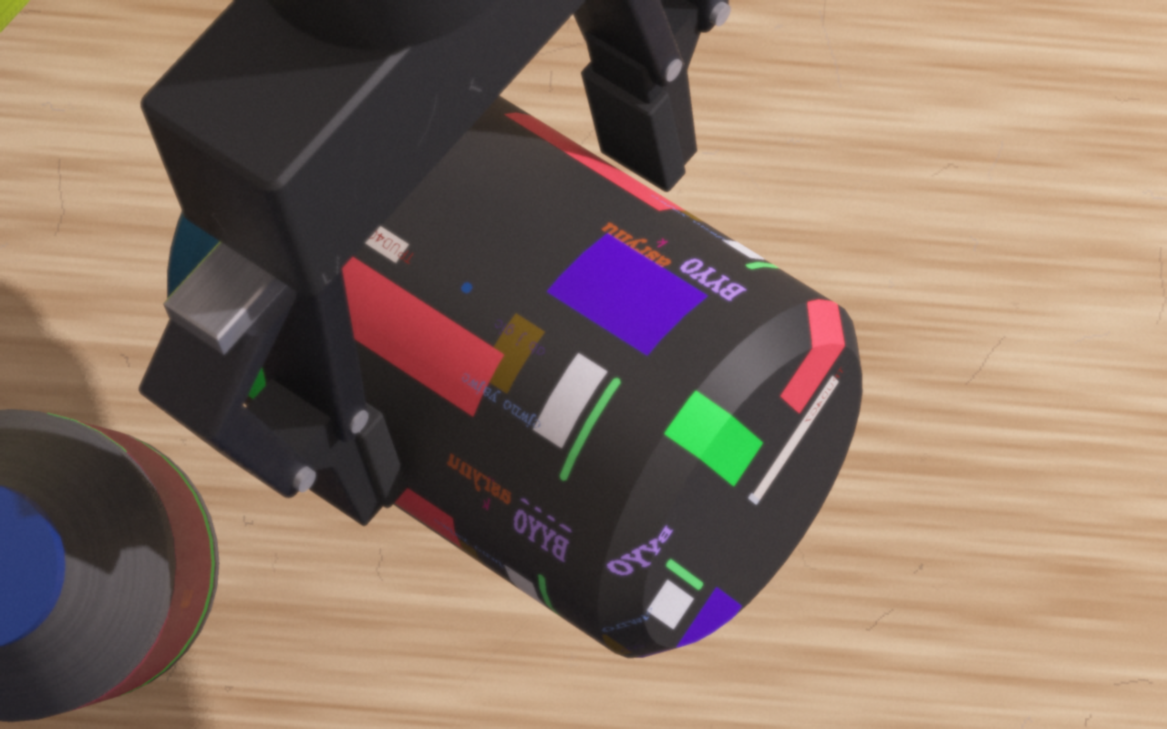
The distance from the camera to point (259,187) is 79.7 centimeters.
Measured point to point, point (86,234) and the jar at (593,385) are 19.8 centimeters apart.
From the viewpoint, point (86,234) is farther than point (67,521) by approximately 16.2 centimeters.
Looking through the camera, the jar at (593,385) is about 88.2 centimeters away.
